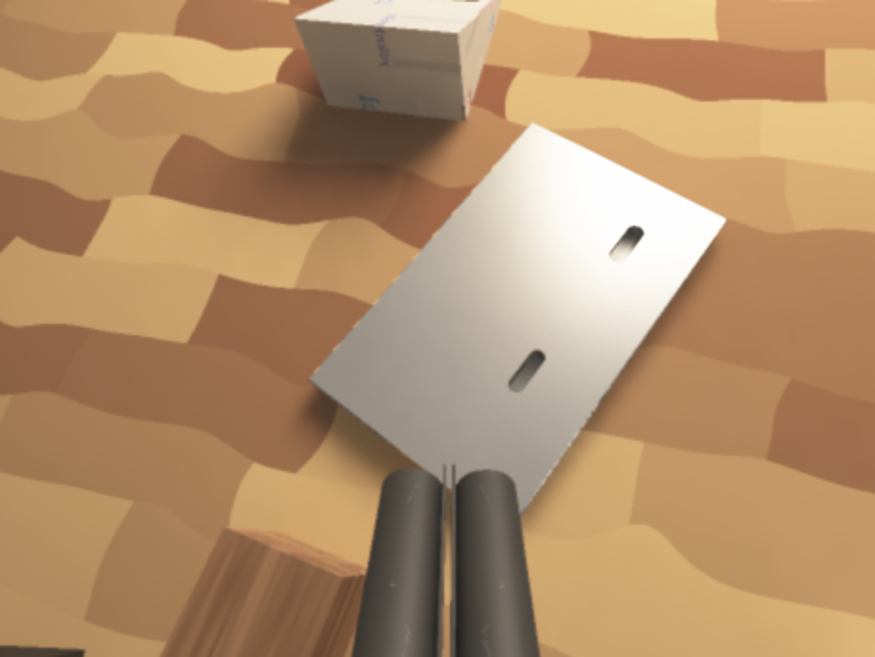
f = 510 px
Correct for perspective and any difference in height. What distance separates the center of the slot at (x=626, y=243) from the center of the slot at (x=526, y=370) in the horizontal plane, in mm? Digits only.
58

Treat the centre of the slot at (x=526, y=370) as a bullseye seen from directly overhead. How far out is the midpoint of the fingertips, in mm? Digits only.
46

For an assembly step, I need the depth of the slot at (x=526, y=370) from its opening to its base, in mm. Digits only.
7

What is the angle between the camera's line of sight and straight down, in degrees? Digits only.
26

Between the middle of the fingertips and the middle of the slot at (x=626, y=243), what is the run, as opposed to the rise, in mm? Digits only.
104

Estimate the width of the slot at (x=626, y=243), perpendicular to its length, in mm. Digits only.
7

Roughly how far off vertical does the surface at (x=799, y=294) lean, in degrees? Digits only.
90

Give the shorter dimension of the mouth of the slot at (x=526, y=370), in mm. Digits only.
5

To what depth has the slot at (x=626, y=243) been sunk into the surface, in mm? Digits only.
6

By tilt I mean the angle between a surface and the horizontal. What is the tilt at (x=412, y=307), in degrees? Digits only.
0

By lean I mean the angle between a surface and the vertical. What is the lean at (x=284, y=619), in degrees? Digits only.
90

